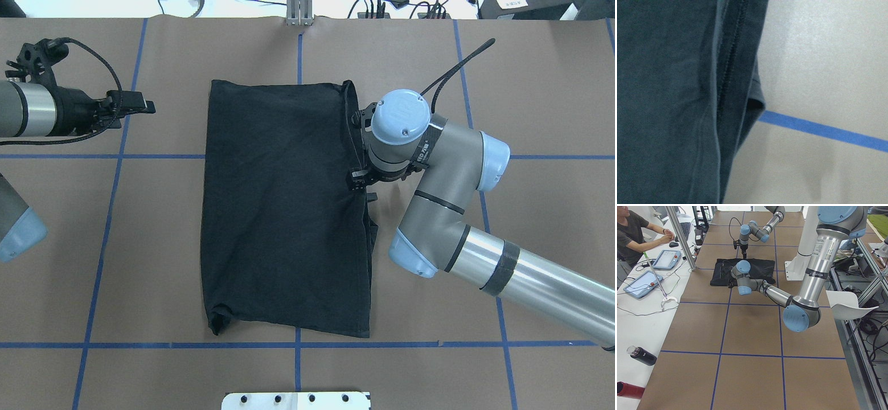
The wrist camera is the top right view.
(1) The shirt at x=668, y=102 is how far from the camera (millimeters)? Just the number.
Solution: 138
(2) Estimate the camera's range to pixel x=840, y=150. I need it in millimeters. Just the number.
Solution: 164
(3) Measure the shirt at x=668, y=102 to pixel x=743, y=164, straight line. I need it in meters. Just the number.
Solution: 0.073
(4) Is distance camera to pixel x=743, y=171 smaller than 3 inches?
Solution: No.
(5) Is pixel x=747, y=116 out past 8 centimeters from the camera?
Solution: Yes.
